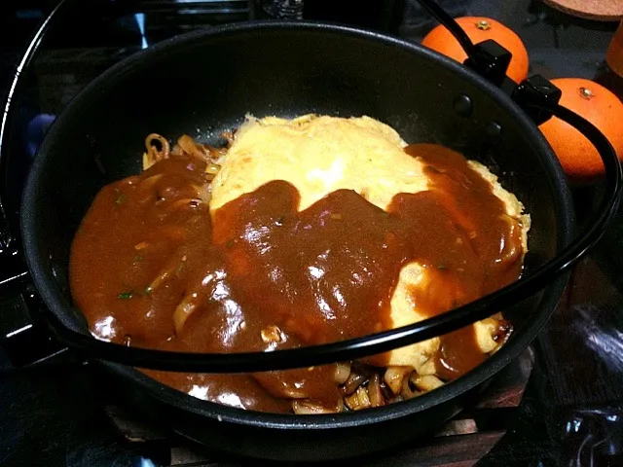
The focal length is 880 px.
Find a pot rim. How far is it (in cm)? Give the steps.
Location: (266, 417)
Opposite edges: (24, 196), (566, 281)
Apparent size = sqrt((566 - 24)^2 + (281 - 196)^2) = 549 px
Physical size: about 23.5 cm
Depth = focal length * physical size / apparent size = 880 * 23.5 / 549 = 37.7 cm
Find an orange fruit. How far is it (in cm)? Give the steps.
Location: (478, 36)
Opposite edges: (430, 31), (527, 53)
Apparent size = sqrt((527 - 430)^2 + (53 - 31)^2) = 99 px
Physical size: about 6.6 cm
Depth = focal length * physical size / apparent size = 880 * 6.6 / 99 = 58.7 cm
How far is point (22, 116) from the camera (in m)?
0.580
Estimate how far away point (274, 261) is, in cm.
41.1
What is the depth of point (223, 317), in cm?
40.1
